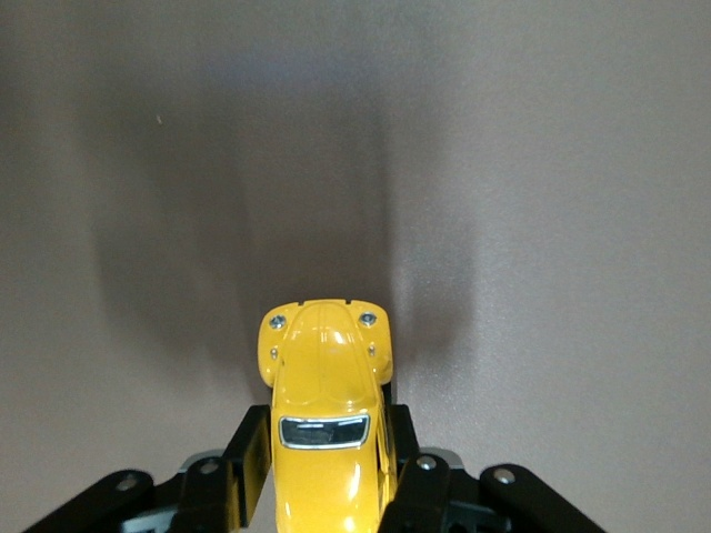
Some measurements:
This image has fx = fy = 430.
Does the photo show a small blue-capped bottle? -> No
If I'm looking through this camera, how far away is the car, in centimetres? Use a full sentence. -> From where the picture was taken, the car is about 12.9cm away.
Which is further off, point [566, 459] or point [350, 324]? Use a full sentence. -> Of the pair point [566, 459] and point [350, 324], the one farther out is point [566, 459].
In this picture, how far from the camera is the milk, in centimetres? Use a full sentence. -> This photo doesn't show any milk.
